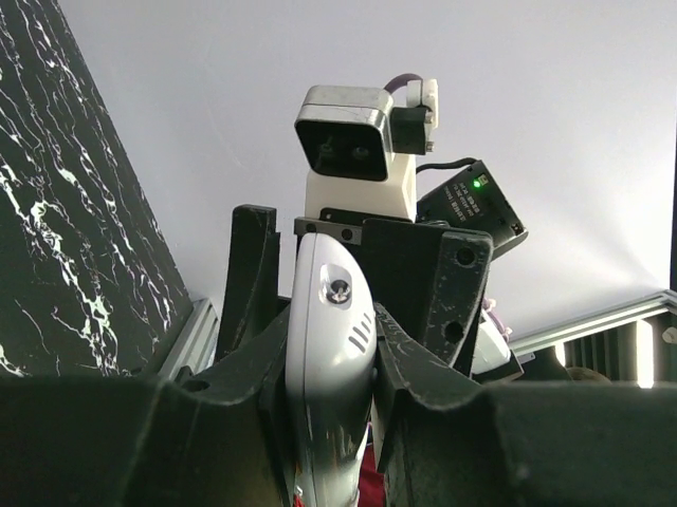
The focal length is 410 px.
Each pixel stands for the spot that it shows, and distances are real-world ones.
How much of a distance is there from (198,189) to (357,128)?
1.953 ft

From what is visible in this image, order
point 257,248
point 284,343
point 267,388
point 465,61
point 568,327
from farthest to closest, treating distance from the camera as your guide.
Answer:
1. point 568,327
2. point 465,61
3. point 257,248
4. point 284,343
5. point 267,388

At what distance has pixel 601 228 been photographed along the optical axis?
0.808 meters

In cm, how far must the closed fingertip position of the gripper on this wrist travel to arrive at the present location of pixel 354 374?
6.4

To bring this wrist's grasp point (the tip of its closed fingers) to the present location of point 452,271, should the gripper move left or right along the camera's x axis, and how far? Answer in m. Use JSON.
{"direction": "right", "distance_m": 0.050}

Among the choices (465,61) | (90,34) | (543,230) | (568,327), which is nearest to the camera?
(90,34)

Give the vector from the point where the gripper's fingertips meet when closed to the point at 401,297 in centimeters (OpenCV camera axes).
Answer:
(3.1, 0.0, 4.6)

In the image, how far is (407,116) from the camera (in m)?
0.179

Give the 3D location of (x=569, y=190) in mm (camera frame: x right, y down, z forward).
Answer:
(436, -127, 777)

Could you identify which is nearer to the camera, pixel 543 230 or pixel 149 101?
pixel 149 101

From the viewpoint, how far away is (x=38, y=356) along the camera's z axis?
13.32 inches

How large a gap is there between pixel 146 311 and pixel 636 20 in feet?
2.957

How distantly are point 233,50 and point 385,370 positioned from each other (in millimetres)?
691

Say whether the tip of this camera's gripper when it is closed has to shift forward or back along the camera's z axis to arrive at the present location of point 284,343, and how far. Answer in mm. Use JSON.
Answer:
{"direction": "back", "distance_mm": 49}

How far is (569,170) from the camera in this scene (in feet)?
2.507

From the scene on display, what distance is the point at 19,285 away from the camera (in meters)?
0.340

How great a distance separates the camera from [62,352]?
1.203 ft

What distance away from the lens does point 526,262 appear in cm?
81.7

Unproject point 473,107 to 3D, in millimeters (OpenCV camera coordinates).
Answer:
(232, -261, 713)

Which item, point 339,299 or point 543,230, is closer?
point 339,299

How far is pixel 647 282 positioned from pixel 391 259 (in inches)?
35.76

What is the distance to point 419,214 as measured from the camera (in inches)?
10.54

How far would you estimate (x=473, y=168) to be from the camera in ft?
0.848

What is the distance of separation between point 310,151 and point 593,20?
739 millimetres

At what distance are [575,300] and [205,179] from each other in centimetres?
77.3

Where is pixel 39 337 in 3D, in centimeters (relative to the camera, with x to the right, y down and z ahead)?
(-25.4, 6.8, 34.5)

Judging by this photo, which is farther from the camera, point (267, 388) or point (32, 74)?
point (32, 74)
